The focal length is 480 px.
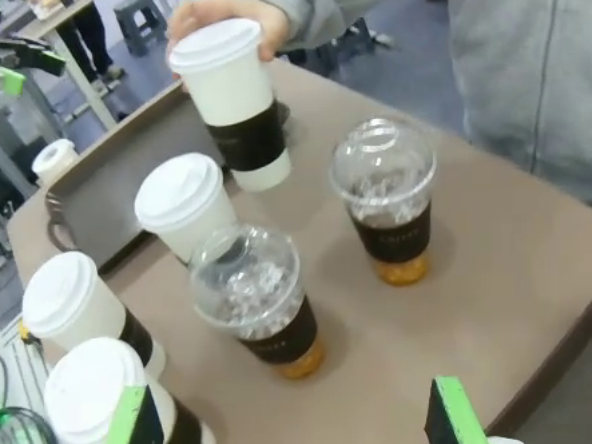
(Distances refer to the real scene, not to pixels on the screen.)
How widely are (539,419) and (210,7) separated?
1.656 ft

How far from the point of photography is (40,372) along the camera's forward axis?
75.9cm

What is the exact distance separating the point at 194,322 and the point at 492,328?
32.7cm

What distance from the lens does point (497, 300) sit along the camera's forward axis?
444mm

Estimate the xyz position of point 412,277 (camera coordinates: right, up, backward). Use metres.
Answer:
(0.117, -0.056, -0.477)

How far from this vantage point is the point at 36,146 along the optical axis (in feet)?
8.497

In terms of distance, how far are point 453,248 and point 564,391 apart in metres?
0.195

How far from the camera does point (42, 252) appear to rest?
2.412 feet

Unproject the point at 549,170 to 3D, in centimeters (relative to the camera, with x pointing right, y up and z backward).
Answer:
(33.8, 7.2, -58.4)

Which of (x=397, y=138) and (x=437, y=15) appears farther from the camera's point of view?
(x=437, y=15)

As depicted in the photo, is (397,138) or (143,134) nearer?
(397,138)

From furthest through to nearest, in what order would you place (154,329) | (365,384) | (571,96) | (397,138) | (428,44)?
(428,44)
(154,329)
(571,96)
(365,384)
(397,138)

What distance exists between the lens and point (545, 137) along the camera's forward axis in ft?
1.791

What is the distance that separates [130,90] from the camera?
10.428 feet

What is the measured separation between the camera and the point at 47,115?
2.344 metres

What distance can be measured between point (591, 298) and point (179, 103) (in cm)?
75.0

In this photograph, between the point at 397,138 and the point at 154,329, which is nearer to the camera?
the point at 397,138

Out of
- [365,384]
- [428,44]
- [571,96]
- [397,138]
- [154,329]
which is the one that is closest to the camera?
[397,138]

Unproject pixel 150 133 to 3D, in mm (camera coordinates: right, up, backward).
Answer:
(-265, 161, -842)

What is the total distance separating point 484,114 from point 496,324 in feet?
1.053

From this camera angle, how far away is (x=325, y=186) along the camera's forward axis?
619mm

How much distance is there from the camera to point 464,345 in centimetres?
42.5

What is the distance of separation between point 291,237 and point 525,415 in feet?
1.097
